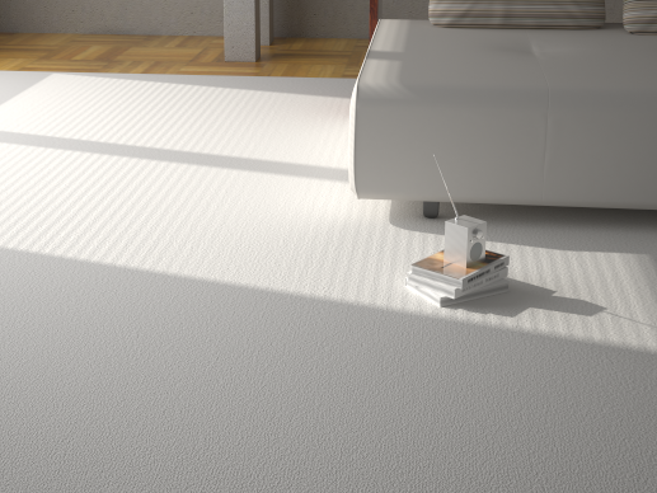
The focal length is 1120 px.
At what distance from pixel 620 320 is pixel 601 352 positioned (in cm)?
24

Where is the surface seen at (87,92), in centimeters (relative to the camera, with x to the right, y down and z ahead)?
(-135, -87, 621)

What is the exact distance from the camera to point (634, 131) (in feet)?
12.8

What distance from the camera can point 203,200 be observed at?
4383 mm

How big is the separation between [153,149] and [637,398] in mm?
2826

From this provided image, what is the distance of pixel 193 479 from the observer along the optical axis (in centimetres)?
250

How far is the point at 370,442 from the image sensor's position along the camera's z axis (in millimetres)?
2660

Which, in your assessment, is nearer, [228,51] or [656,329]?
[656,329]

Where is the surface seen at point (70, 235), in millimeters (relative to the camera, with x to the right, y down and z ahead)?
(-922, -39, 3980)

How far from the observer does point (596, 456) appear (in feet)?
8.59

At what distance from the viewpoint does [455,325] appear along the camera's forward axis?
3.29 metres

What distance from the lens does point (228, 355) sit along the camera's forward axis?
3.09 m

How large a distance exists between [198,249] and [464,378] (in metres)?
1.24

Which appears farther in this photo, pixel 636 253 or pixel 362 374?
pixel 636 253

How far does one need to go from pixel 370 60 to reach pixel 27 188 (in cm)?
148

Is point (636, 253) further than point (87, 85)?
No

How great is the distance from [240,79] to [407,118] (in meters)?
2.74

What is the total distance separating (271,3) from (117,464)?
18.0ft

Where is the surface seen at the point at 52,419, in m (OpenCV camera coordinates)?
(-0.67, 0.42, 2.74)

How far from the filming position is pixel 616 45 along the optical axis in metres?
4.71

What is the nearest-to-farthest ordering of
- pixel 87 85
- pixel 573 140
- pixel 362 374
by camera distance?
pixel 362 374, pixel 573 140, pixel 87 85

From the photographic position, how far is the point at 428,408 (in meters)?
2.82

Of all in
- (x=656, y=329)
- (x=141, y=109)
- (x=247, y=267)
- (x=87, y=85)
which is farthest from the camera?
(x=87, y=85)
